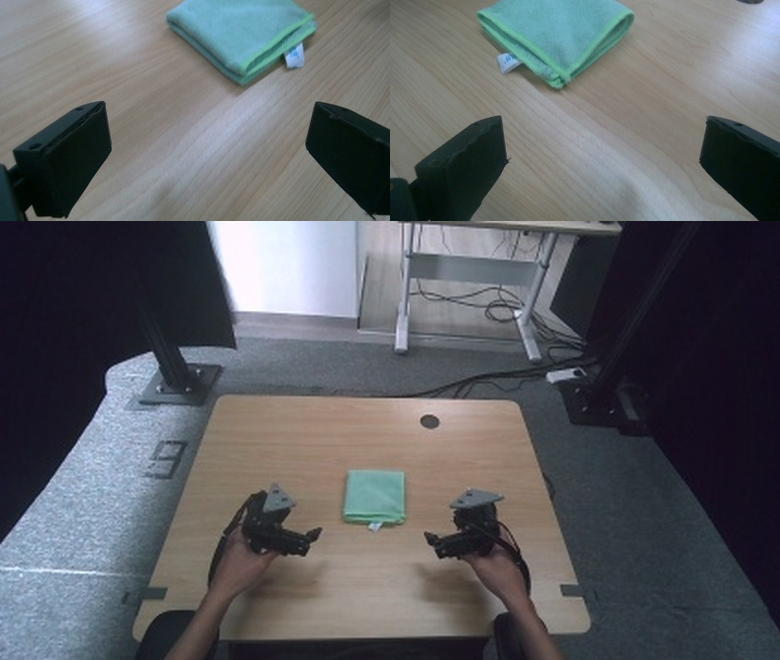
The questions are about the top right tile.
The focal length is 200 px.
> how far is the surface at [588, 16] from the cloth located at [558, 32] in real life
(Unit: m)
~0.035 meters
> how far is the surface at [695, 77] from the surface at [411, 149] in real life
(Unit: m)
~0.265 meters
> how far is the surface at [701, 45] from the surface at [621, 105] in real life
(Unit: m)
~0.128 meters
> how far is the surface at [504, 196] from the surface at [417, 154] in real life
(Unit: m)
~0.081 meters
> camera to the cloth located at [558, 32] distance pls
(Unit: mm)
The cloth located at [558, 32] sits about 195 millimeters away.
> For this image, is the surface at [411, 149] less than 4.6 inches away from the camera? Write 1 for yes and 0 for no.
0
